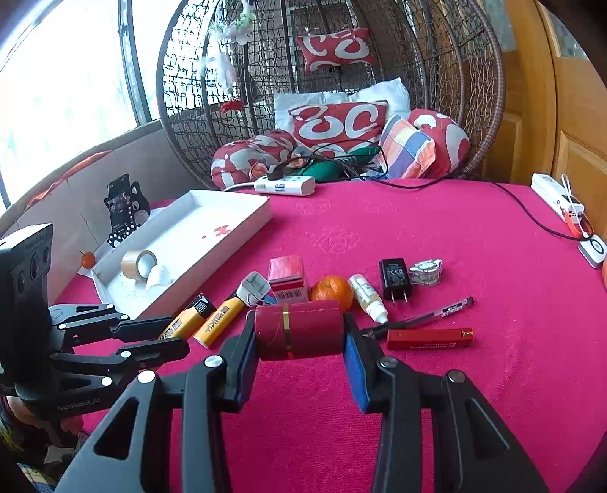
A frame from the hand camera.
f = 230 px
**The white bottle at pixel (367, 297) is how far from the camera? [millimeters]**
213 millimeters

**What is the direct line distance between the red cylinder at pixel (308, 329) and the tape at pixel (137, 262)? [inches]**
12.8 inches

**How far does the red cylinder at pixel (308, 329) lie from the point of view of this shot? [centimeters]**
10.2 centimeters

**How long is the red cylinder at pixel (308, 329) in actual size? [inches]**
1.6 inches

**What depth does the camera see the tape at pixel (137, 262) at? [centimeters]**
29.9 centimeters

